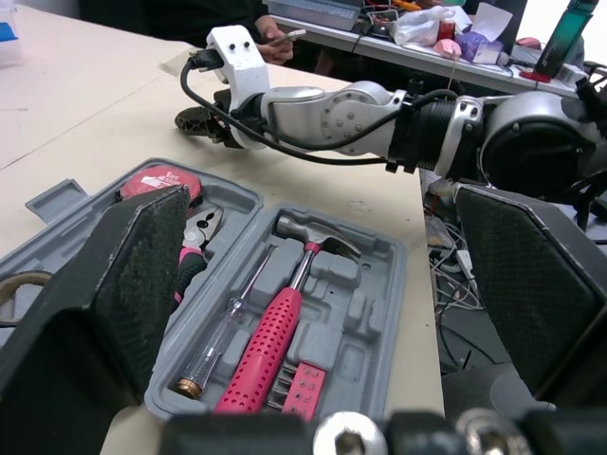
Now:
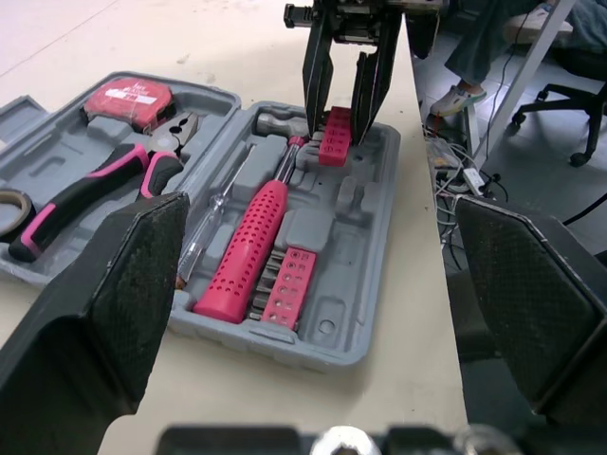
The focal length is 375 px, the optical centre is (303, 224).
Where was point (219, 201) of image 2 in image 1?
[237, 304]
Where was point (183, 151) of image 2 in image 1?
[208, 247]
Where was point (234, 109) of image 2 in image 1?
[257, 208]
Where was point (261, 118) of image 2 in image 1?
[281, 219]
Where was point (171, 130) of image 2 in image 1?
[198, 224]
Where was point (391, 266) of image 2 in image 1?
[392, 385]
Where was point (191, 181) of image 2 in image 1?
[213, 282]
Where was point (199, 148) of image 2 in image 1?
[223, 246]
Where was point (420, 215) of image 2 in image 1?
[421, 332]
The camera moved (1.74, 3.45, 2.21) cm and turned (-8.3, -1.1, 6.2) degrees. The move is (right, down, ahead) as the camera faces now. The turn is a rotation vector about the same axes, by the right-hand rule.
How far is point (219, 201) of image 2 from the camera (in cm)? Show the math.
Same point in image 1: (237, 304)
Lens distortion: small
With the camera's turn undone = (237, 304) rotated by (8.3, 1.1, -6.2) degrees = (252, 255)
Parallax in y = 255 - 201 = 54 px
Pixels from centre = 255 - 224 = 31 px
Depth = (focal length · move down - pixels from centre · move ahead) / parallax = (375 · 3.45 - 31 · 2.21) / 54 = (1293.75 - 68.51) / 54 = 1225.24 / 54 = 22.7 cm
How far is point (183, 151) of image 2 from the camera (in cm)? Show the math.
Same point in image 1: (208, 247)
Lens distortion: small
With the camera's turn undone = (208, 247) rotated by (8.3, 1.1, -6.2) degrees = (216, 202)
Parallax in y = 202 - 151 = 51 px
Pixels from centre = 202 - 224 = -22 px
Depth = (focal length · move down - pixels from centre · move ahead) / parallax = (375 · 3.45 - (-22) · 2.21) / 51 = (1293.75 - (-48.62)) / 51 = 1342.37 / 51 = 26.3 cm
